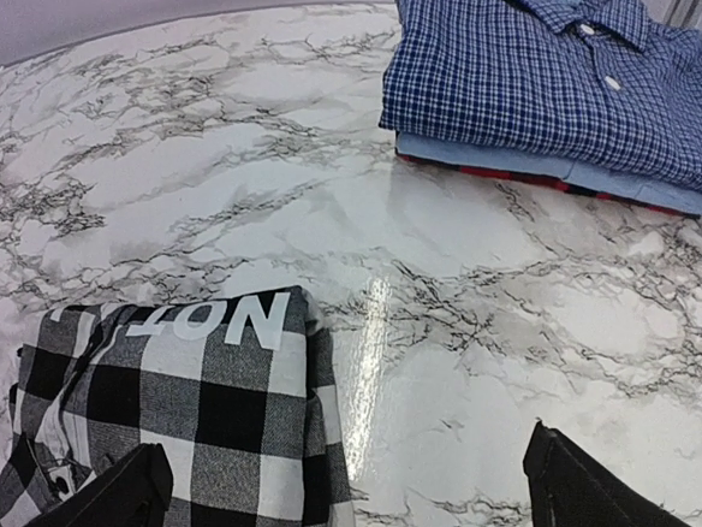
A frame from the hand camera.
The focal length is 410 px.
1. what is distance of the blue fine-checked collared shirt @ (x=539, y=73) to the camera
around 23.4 cm
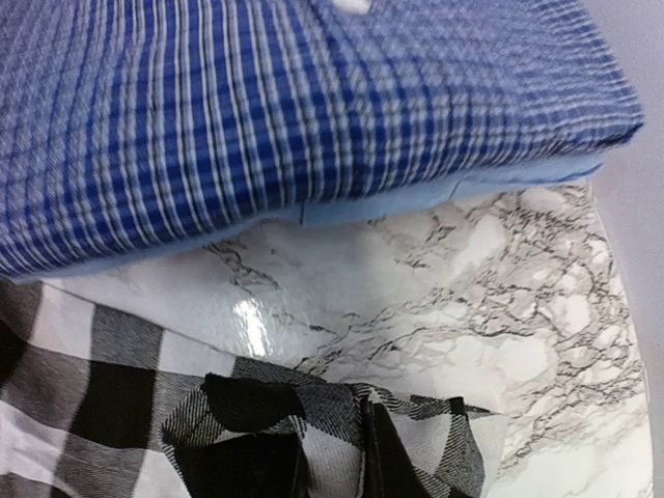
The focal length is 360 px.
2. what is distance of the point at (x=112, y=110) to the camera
around 7.5 cm
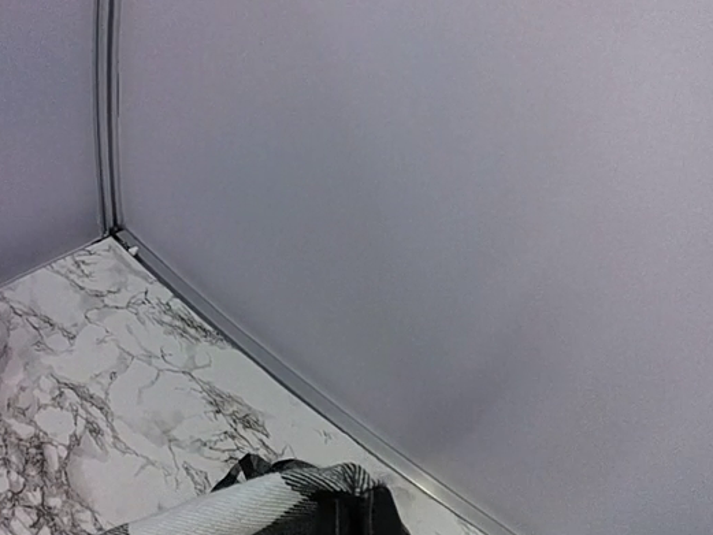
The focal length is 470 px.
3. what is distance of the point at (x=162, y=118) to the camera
around 57.1 cm
